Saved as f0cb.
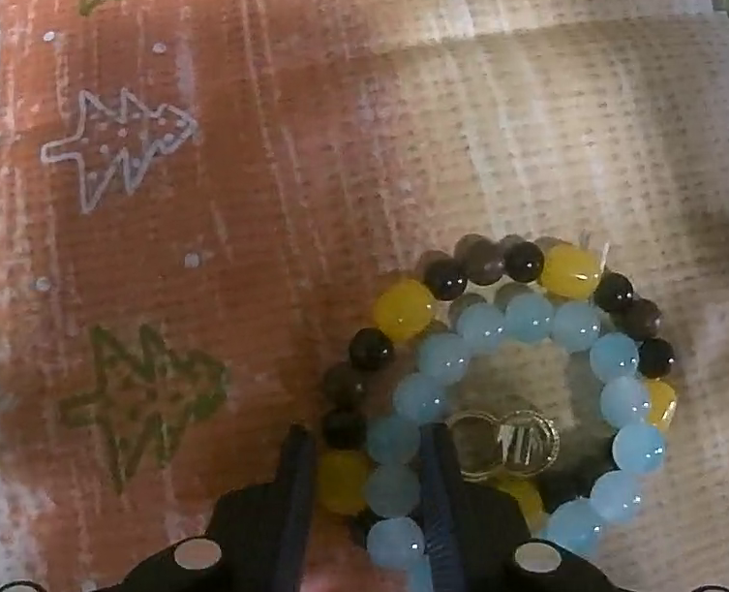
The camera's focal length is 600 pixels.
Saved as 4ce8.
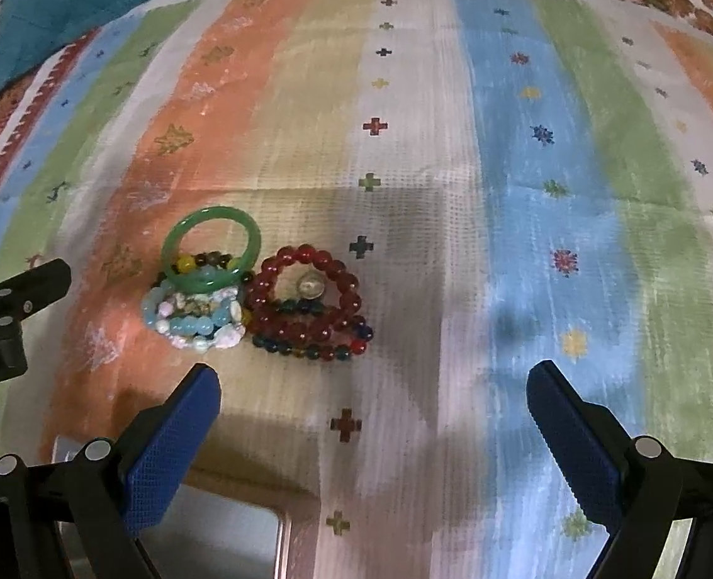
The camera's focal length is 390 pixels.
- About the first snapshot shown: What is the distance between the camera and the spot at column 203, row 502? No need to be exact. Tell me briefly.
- Estimated at 123 mm.
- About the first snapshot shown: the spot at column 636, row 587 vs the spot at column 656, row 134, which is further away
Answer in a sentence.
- The spot at column 656, row 134 is further away.
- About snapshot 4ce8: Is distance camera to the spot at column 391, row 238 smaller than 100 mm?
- No.
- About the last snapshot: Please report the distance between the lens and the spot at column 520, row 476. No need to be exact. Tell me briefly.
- Around 186 mm.
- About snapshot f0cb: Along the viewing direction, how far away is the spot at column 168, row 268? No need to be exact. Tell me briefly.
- 136 mm from the camera.
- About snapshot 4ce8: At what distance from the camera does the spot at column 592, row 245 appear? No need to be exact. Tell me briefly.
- 239 mm from the camera.
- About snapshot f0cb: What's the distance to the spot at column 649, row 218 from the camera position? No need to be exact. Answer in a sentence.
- It's about 137 mm away.
